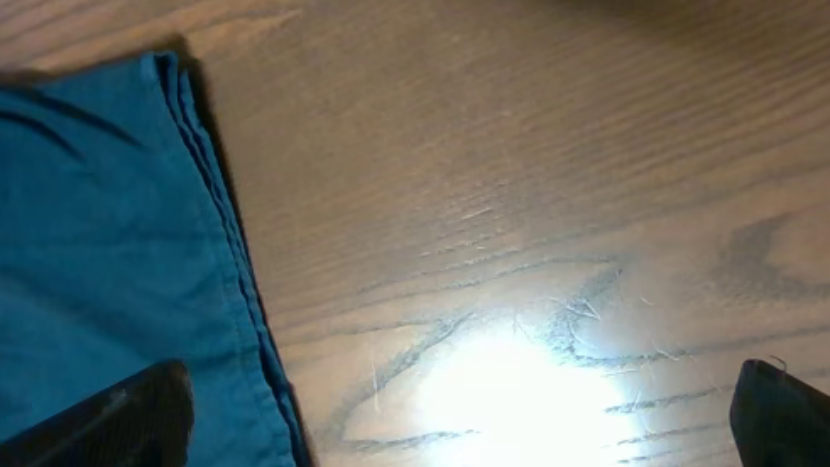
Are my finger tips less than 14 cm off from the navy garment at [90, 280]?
No

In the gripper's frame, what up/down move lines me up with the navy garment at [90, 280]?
Down by 10.8 cm

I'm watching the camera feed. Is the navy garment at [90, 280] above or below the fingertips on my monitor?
Above

